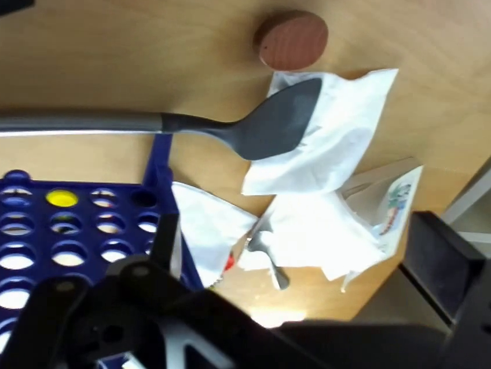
the brown wooden disc_width (cm): 7.0
the grey spatula camera distance (cm): 44.3
